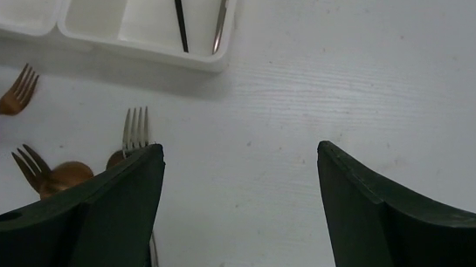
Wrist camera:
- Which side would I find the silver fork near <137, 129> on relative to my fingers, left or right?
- left
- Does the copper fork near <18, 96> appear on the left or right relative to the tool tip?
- left
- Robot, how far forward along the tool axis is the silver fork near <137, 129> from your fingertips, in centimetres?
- 13.0 centimetres
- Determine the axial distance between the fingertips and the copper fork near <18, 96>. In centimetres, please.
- 15.9 centimetres
